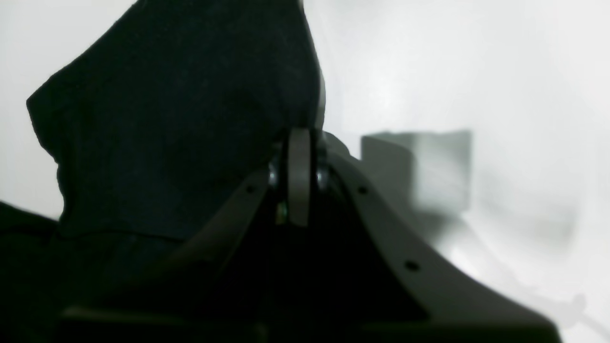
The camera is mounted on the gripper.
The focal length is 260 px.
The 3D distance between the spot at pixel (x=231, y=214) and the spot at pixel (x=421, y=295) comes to 5.2 centimeters.
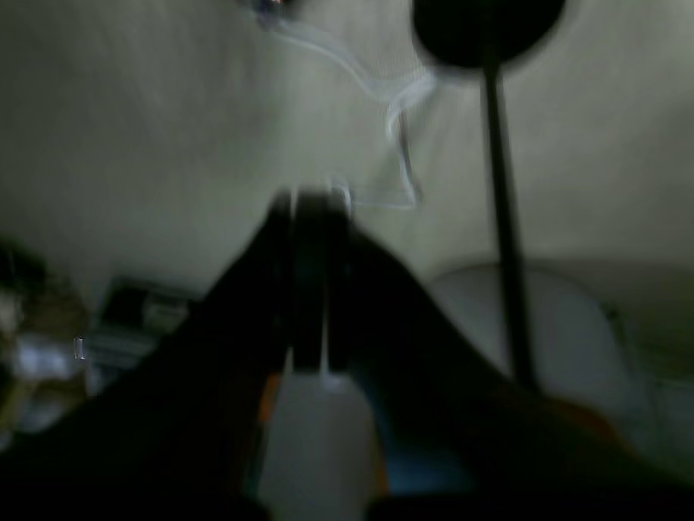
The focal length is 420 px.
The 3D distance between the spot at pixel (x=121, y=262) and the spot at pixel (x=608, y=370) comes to 162.7 centimeters.
